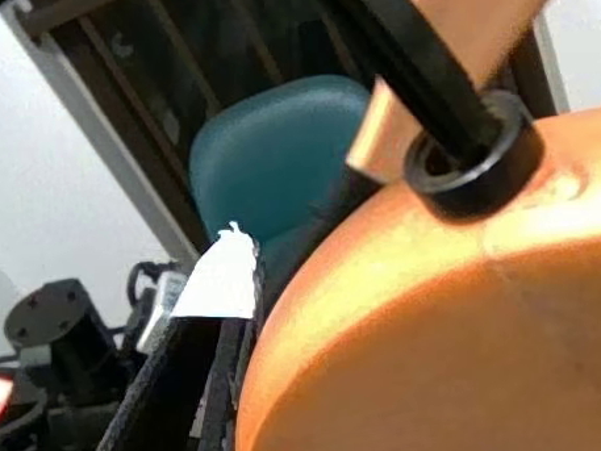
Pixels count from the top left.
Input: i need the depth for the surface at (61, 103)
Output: around 160cm
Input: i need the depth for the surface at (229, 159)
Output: around 159cm
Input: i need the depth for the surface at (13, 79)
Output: around 157cm
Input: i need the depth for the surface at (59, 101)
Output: around 160cm
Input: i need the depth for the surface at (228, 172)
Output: around 159cm
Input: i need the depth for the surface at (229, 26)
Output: around 162cm
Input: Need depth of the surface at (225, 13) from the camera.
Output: around 161cm
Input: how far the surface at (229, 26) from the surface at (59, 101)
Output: around 34cm
